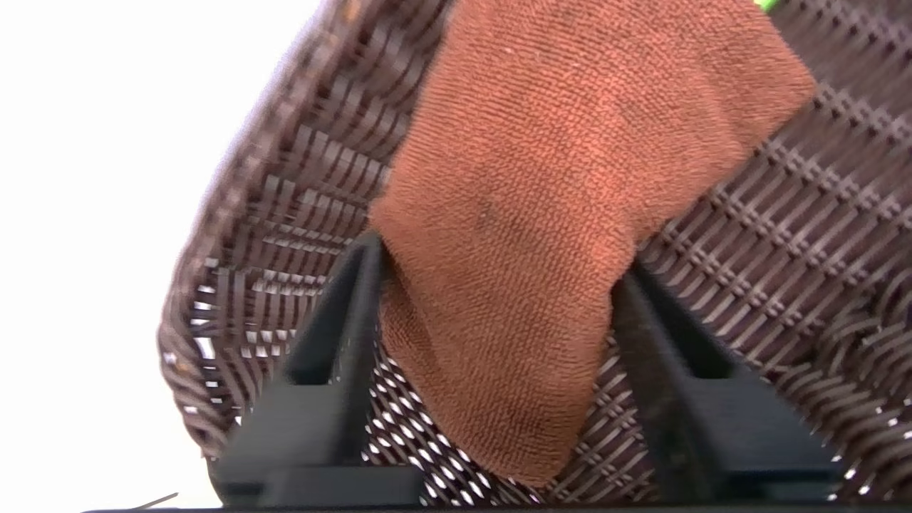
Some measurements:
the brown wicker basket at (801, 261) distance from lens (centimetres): 14.7
